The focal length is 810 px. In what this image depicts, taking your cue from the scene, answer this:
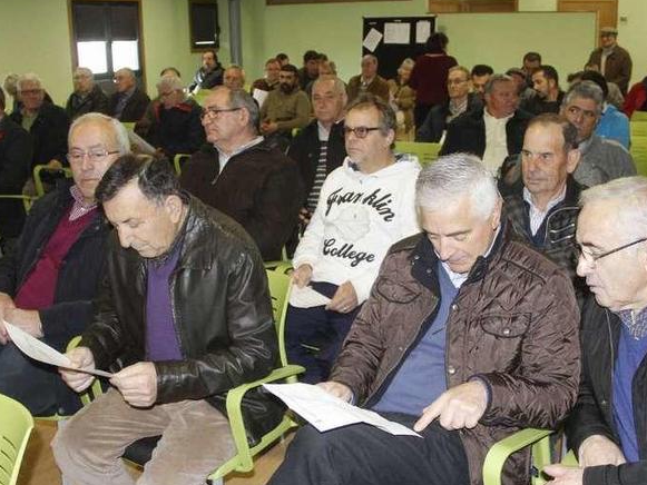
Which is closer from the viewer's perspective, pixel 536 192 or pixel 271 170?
pixel 536 192

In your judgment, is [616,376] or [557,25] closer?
[616,376]

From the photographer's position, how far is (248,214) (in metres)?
3.71

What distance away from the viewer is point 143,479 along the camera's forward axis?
2.24 m

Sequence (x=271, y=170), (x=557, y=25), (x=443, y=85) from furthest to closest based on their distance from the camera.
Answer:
(x=557, y=25) > (x=443, y=85) > (x=271, y=170)

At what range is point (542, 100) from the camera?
23.5 feet

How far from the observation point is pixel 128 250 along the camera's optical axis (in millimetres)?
2507

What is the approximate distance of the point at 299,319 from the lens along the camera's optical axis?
129 inches

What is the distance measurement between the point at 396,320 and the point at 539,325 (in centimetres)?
40

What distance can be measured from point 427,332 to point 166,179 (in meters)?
0.86

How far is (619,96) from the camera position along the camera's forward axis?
6.51 meters

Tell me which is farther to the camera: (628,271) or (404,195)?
(404,195)

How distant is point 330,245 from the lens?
3305mm

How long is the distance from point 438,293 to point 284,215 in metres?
1.60

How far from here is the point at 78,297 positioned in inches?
117

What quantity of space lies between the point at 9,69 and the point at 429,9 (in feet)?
21.7

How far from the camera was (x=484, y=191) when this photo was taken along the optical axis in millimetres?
2074

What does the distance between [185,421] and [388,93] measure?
279 inches

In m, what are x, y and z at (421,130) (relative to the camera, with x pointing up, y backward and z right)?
(0.93, -6.70, 0.81)

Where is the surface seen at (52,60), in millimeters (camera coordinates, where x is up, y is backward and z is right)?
(2660, -11986, -3953)

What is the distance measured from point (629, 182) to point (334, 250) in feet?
5.20

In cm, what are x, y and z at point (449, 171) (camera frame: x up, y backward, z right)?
(18, -207, 32)

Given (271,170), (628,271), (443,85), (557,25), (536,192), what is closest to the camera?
(628,271)
